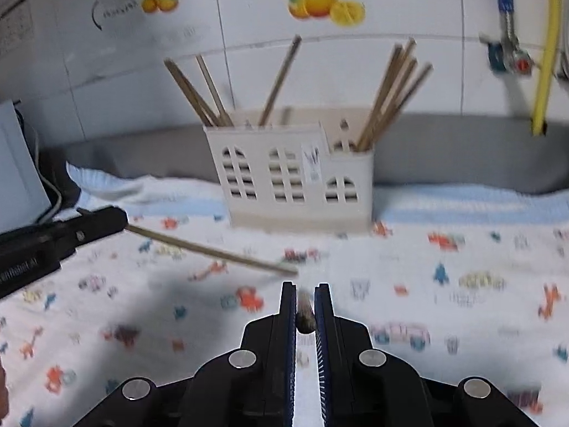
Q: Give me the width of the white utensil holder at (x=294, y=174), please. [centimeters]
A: I'd say 18.6 centimeters.
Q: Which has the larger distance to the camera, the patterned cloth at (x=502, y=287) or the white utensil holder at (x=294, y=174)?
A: the white utensil holder
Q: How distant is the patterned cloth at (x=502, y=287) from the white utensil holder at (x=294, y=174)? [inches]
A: roughly 10.2 inches
